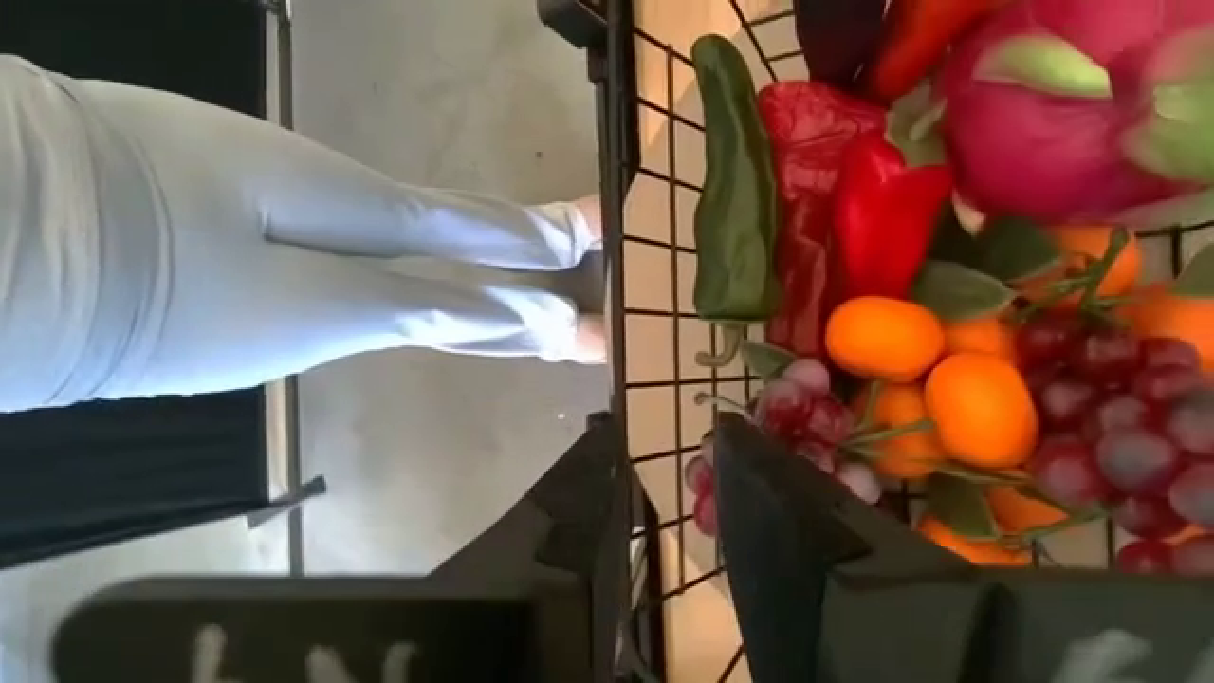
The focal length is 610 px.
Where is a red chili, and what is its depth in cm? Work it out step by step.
Pixel: (892, 198)
Endpoints: (850, 296), (904, 158)
Apparent size = √((904 - 850)² + (296 - 158)²) = 148 px
True size ≈ 5.8 cm
Distance = focal length × true size / apparent size = 610 × 5.8 / 148 = 23.9 cm
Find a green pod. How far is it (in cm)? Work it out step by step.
Pixel: (740, 200)
Endpoints: (699, 200), (777, 199)
Apparent size = √((777 - 699)² + (200 - 199)²) = 78 px
True size ≈ 3.2 cm
Distance = focal length × true size / apparent size = 610 × 3.2 / 78 = 25.0 cm
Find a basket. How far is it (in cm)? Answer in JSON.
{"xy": [664, 414], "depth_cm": 34.8}
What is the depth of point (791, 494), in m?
0.073
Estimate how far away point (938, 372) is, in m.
0.228
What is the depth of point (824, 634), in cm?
6.2
